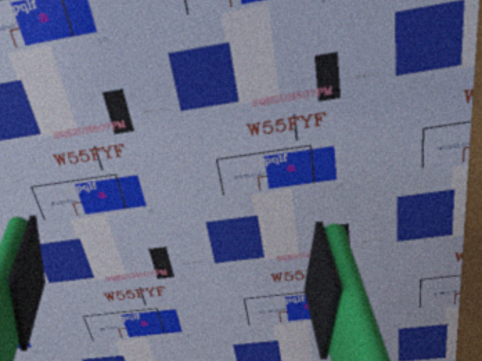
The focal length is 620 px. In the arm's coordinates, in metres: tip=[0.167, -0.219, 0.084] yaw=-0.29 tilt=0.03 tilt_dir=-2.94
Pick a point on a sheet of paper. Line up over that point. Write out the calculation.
Sheet of paper: pixel (165, 75)
Spot straight below the gripper: (183, 106)
Offset right in the image ≈ -0.006 m
Offset up in the image ≈ 0.012 m
Image right, in the arm's axes = (cos(yaw), sin(yaw)) = (cos(-0.29), sin(-0.29)) = (0.958, -0.286)
Image up, in the arm's axes = (-sin(yaw), cos(yaw)) = (0.286, 0.958)
Move = offset right * image right + offset up * image up = -0.006 * (0.958, -0.286) + 0.012 * (0.286, 0.958) = (-0.002, 0.013) m
New position = tip + move = (0.167, -0.219) + (-0.002, 0.013) = (0.165, -0.206) m
Distance to move = sqrt((-0.002)^2 + 0.013^2) = 0.013 m
Lined up before the move (within 0.02 m)? 0.013 < 0.02, so yes
